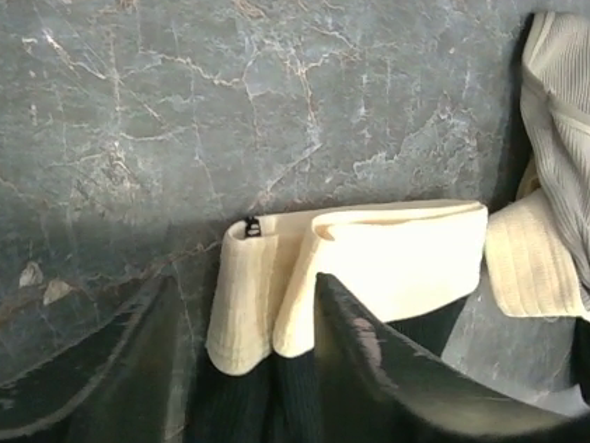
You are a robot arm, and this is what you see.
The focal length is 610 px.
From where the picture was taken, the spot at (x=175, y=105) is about 14.4 cm away.
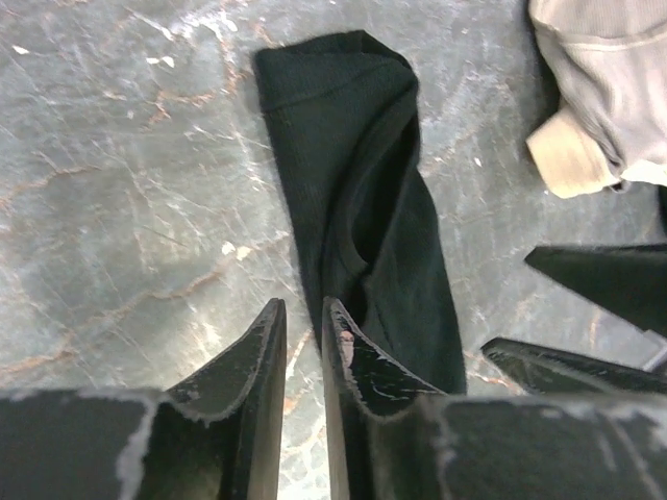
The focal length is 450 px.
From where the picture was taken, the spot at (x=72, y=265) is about 15.0 cm away.
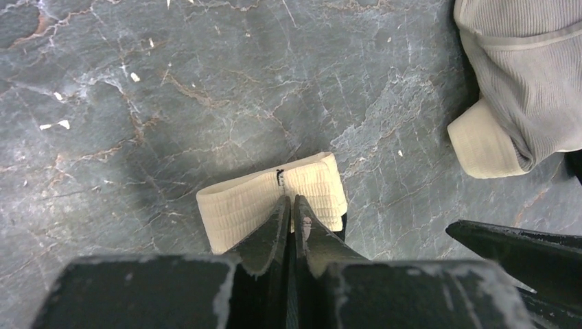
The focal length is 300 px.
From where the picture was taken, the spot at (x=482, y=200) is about 26.9 cm away.
